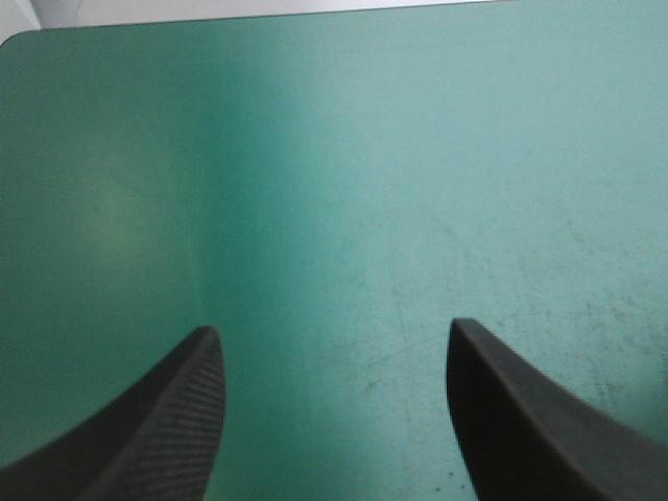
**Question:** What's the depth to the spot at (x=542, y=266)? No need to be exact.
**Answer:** 42cm

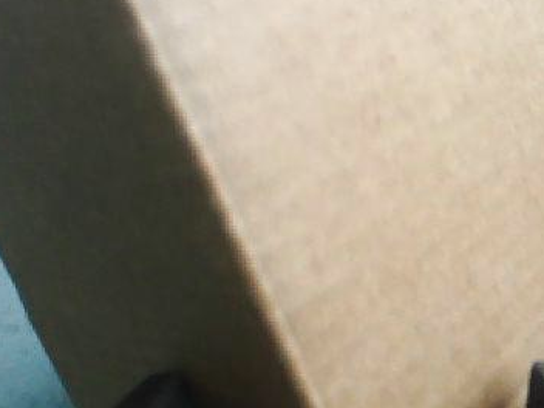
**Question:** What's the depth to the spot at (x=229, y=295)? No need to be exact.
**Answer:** 10cm

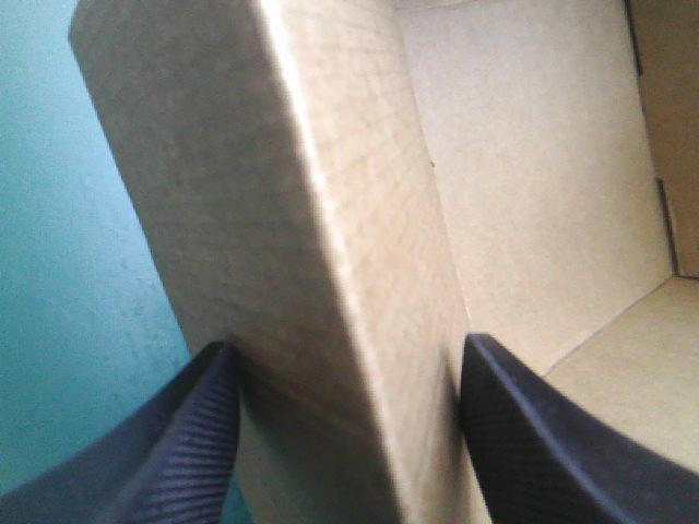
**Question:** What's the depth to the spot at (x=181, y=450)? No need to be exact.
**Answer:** 8cm

